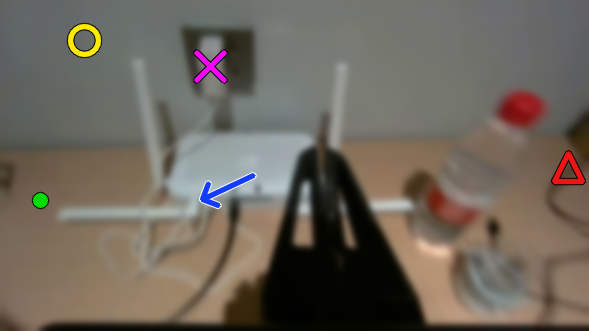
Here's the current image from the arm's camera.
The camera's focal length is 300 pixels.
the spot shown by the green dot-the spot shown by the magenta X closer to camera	the spot shown by the magenta X
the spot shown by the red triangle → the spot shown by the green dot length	89.1cm
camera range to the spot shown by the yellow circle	38.1cm
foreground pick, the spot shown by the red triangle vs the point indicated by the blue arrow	the point indicated by the blue arrow
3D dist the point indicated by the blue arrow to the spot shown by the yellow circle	25.6cm
